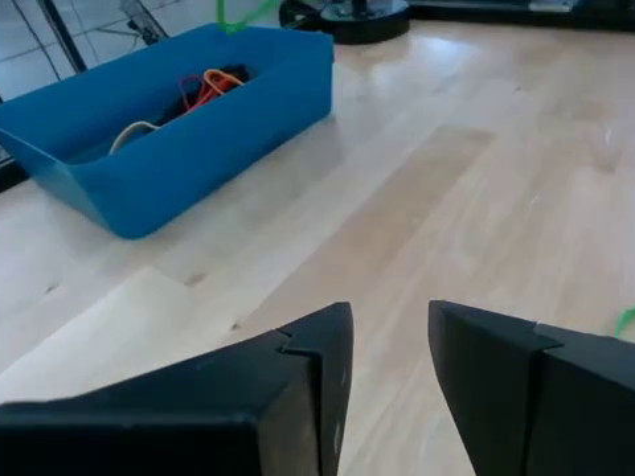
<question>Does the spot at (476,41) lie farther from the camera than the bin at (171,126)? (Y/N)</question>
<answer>Y</answer>
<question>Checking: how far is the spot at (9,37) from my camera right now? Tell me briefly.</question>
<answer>Close to 2.966 m.</answer>
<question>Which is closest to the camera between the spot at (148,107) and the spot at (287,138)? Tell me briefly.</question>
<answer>The closer one is the spot at (287,138).</answer>
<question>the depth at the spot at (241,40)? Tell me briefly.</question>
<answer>I'd estimate 0.462 m.</answer>
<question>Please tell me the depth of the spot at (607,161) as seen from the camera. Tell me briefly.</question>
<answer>Somewhere near 0.290 m.</answer>
